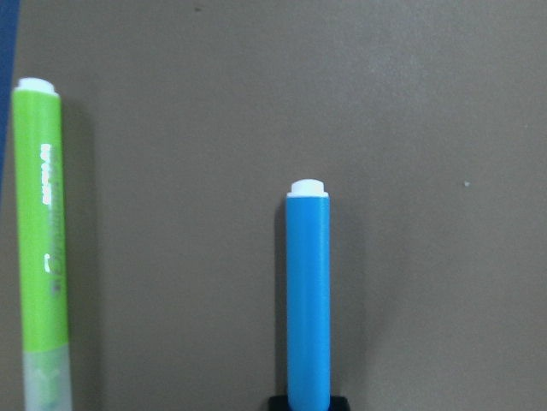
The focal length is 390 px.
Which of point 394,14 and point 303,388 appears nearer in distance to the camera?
point 303,388

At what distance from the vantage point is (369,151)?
158 mm

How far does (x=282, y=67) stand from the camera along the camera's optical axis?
0.518 ft

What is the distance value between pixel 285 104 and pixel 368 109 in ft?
0.109

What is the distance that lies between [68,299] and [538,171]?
19.4cm

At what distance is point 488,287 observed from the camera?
158 mm

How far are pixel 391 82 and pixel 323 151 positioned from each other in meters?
0.039

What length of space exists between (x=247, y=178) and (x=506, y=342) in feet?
0.402

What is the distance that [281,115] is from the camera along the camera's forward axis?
158 mm

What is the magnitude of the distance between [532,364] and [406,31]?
14.3 centimetres

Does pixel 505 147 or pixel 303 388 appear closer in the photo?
pixel 303 388

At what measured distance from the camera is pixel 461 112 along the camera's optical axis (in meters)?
0.159

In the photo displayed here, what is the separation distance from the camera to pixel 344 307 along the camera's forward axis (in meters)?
0.156

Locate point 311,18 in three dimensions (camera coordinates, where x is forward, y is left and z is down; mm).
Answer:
(158, -15, -74)

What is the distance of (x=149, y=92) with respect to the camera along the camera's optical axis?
0.515 feet

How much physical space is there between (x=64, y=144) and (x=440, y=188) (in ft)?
0.495

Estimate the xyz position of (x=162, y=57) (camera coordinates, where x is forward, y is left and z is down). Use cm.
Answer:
(15.7, 4.4, -5.8)

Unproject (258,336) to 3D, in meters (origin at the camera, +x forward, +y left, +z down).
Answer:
(0.155, 0.006, 0.052)

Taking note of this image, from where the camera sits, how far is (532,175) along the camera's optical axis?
15.9 cm

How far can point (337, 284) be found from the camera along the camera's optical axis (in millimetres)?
157
